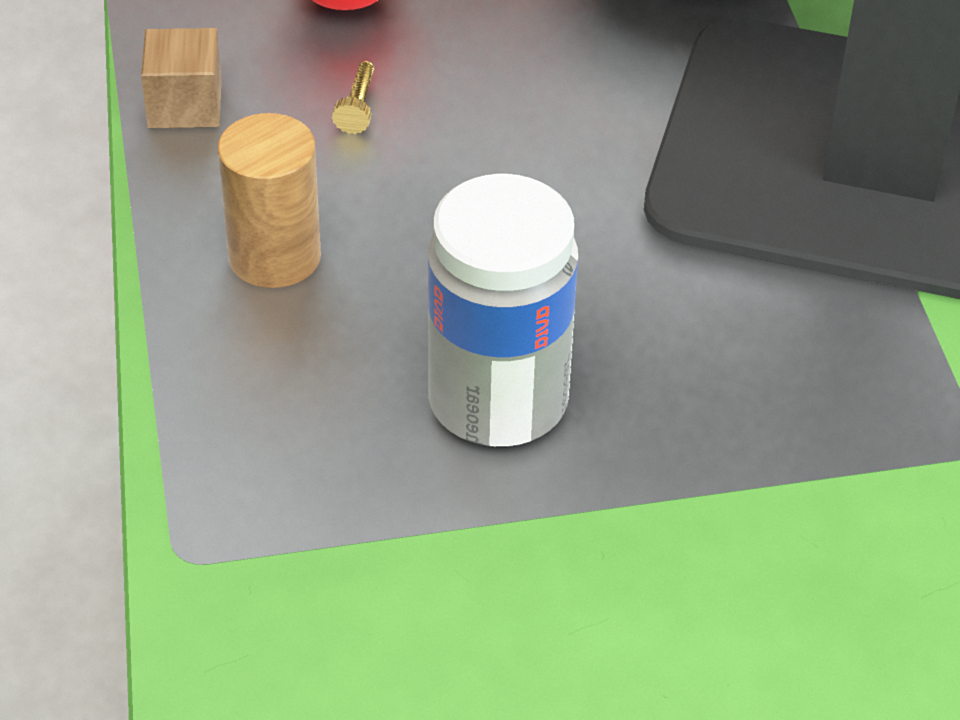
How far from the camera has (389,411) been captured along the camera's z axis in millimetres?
1001

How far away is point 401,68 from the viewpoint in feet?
3.812

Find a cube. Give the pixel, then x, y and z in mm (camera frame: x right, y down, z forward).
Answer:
(181, 78), at (-148, -140, 1103)

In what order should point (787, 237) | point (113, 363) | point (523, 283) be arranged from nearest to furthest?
point (523, 283)
point (787, 237)
point (113, 363)

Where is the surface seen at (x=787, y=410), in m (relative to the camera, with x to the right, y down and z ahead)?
(0.139, 0.023, 1.005)

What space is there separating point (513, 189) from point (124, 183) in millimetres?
253

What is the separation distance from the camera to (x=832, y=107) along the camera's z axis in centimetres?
113.1

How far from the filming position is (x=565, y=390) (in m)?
0.983

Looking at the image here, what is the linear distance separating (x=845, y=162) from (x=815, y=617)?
258 millimetres

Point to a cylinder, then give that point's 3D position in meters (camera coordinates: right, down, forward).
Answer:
[270,199], at (-0.095, -0.073, 1.010)

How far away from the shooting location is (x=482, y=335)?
93.0cm

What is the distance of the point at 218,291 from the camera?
1051 mm

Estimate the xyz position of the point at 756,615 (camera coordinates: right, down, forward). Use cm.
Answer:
(11.5, 10.7, 92.9)

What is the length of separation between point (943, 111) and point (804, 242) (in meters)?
0.089

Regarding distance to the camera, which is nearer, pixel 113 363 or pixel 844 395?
pixel 844 395

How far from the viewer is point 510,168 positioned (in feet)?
3.646

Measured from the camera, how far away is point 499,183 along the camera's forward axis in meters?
0.936

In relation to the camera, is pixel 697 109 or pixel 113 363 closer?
pixel 697 109

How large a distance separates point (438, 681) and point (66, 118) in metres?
1.667
